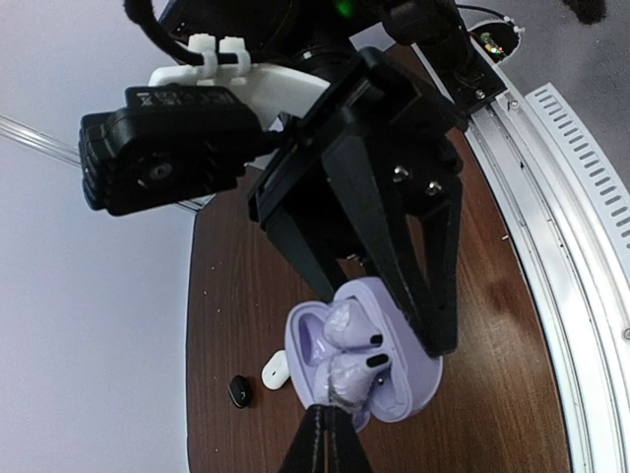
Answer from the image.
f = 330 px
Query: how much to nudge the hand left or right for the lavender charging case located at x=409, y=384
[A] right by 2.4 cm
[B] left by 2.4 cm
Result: [A]
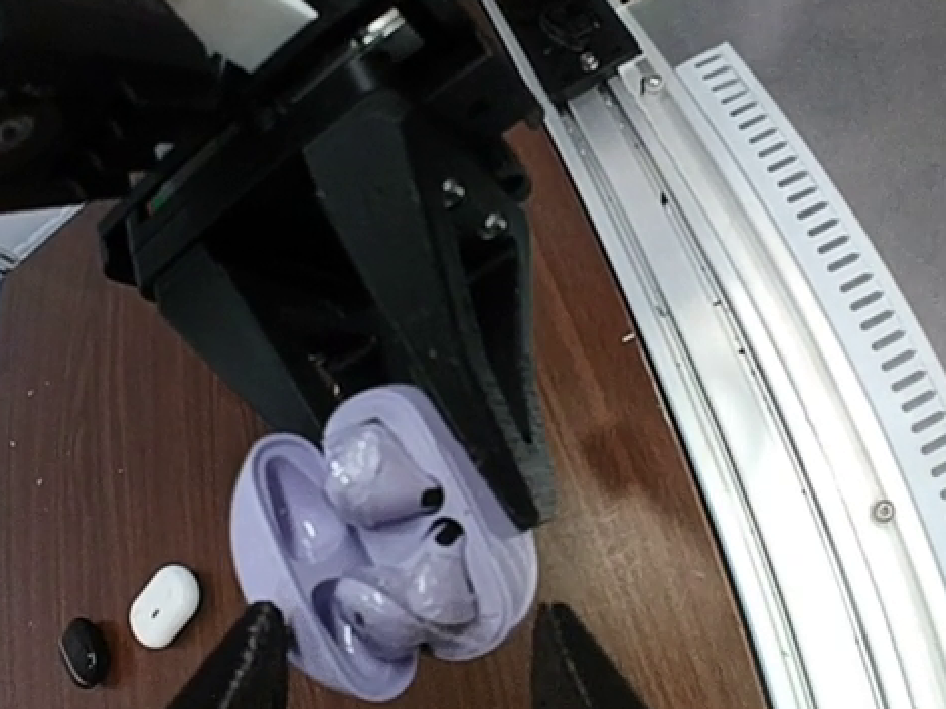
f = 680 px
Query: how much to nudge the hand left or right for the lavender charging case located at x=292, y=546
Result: left by 1.8 cm
